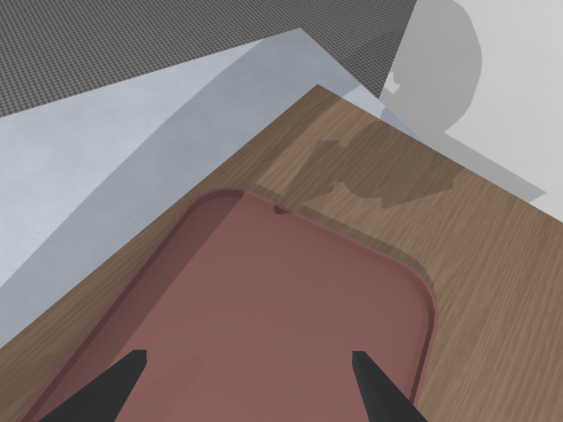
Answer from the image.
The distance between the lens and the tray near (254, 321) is 25.9 centimeters.
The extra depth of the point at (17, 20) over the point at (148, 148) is 126.7 centimeters.
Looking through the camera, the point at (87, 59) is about 151.5 centimeters away.
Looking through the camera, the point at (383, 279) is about 28.6 centimeters away.
